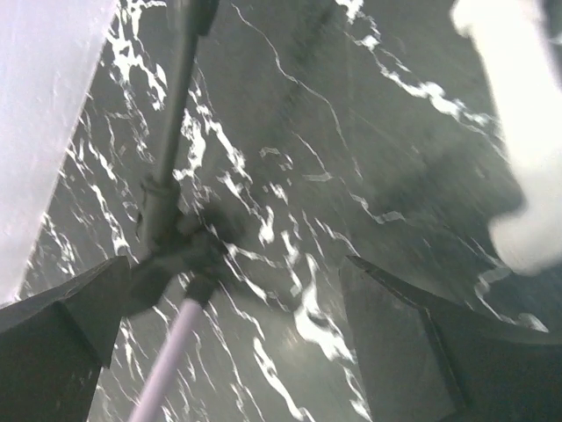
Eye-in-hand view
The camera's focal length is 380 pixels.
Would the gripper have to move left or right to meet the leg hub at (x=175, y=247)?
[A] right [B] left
B
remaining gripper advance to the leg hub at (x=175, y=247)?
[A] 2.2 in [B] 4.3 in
A
